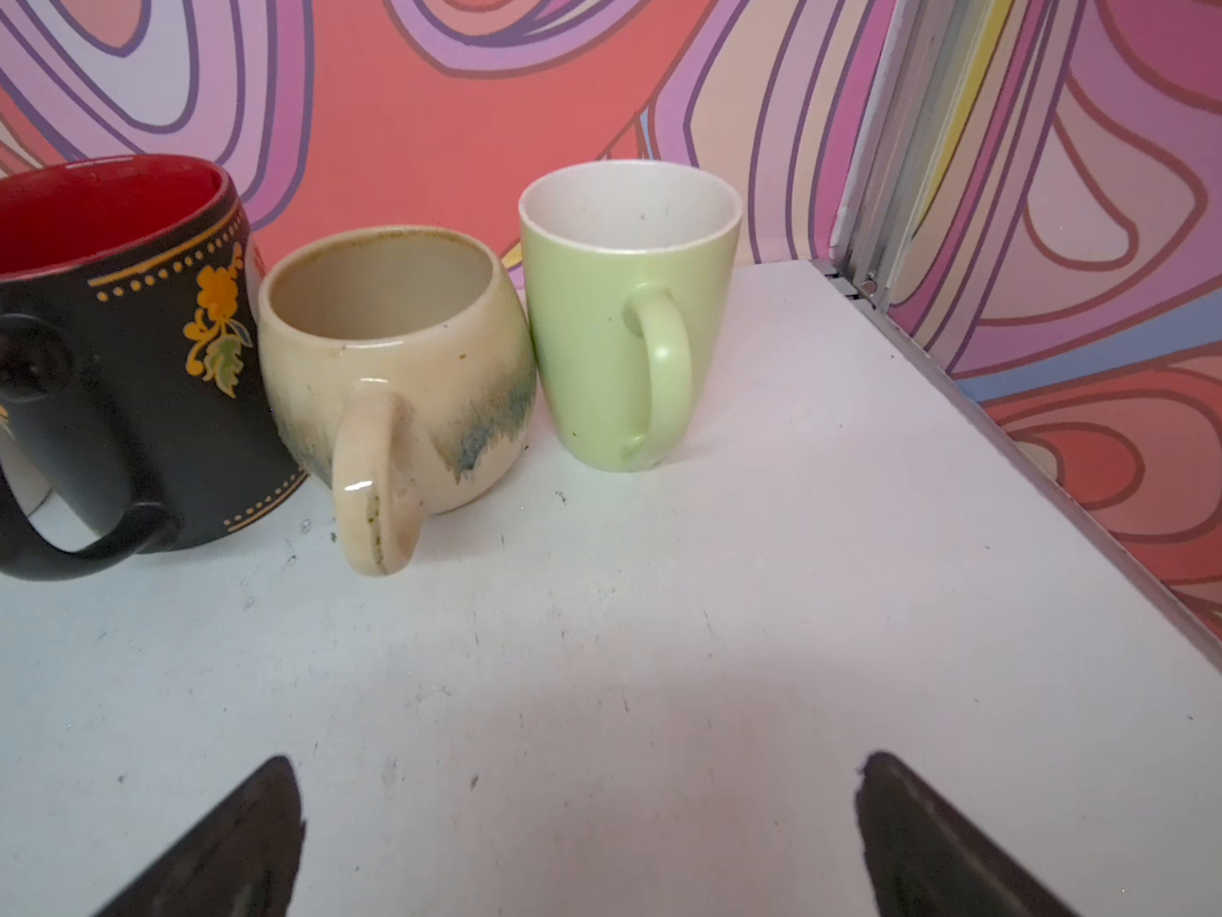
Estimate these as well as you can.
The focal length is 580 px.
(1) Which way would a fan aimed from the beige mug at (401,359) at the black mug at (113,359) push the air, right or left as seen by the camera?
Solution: left
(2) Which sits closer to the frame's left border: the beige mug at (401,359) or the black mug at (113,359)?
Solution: the black mug
